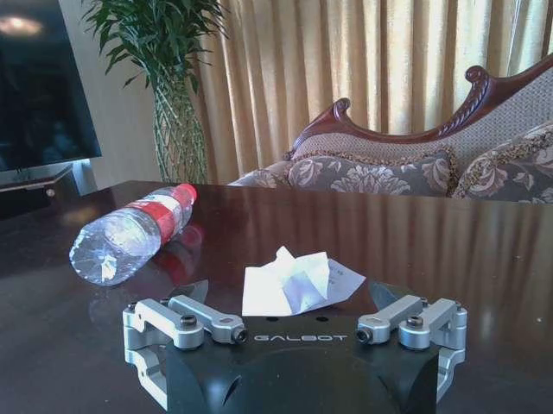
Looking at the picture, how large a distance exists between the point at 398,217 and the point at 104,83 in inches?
105.53

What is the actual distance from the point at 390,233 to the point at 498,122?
1.281 metres

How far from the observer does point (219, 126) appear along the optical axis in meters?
2.679

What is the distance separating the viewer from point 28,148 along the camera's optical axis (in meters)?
2.065

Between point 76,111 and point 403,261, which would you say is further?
point 76,111

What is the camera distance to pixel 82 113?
6.971ft

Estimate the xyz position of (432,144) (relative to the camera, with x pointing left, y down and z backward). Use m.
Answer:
(-0.678, -0.275, -1.433)

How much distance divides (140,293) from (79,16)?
2.713 m

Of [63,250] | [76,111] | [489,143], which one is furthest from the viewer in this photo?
[76,111]

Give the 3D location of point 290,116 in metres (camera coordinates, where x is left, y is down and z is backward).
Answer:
(-0.126, -0.658, -2.413)

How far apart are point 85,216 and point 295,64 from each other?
202.2cm

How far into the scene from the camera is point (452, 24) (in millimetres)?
1758

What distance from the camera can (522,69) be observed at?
1.654m

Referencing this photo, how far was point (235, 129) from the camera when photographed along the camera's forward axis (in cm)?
260.7

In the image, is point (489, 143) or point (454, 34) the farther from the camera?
point (454, 34)

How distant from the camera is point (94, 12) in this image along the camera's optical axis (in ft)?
7.723

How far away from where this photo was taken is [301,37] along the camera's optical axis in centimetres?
218.2

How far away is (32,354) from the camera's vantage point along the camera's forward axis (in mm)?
246

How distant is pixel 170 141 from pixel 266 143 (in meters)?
0.747

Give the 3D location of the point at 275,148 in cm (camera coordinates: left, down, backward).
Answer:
(-1.6, -45.3, -254.8)

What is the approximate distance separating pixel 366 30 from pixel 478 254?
202.0 cm

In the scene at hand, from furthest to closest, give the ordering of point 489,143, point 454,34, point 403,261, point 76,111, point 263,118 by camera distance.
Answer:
point 263,118, point 76,111, point 454,34, point 489,143, point 403,261
